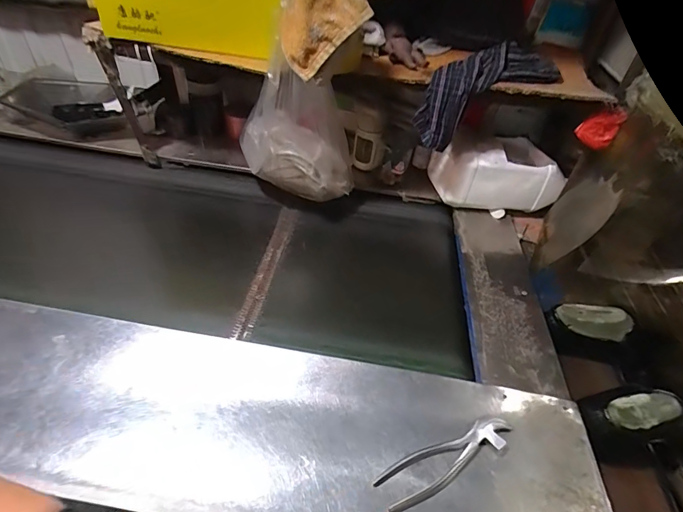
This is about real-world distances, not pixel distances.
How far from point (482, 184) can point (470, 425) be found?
1.760ft

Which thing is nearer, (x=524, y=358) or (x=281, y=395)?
(x=281, y=395)

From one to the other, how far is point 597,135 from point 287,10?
592 mm

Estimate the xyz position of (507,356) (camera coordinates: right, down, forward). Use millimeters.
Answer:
(256, 154, 633)

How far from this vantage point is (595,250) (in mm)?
716

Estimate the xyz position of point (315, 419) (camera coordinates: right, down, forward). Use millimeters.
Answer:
(-33, 208, 522)

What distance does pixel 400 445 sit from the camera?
1.654 feet

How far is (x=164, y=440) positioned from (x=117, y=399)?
3.38 inches

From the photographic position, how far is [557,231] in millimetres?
916

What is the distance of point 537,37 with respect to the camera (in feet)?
3.006

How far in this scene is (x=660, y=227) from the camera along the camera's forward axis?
630 millimetres

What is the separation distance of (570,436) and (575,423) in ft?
0.076

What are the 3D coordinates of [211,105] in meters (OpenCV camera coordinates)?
(-0.305, -0.354, 0.966)

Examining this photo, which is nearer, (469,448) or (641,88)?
(469,448)

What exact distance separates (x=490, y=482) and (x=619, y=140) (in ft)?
2.084

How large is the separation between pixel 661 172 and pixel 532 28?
0.458 m

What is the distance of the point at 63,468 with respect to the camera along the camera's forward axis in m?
0.450

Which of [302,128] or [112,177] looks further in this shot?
[112,177]

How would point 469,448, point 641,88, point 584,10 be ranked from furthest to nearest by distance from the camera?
point 584,10 → point 641,88 → point 469,448

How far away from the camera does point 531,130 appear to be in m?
1.050

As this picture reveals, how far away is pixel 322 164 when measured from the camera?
0.826 m

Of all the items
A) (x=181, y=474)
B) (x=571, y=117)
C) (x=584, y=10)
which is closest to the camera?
(x=181, y=474)

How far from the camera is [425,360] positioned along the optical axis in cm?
63.6
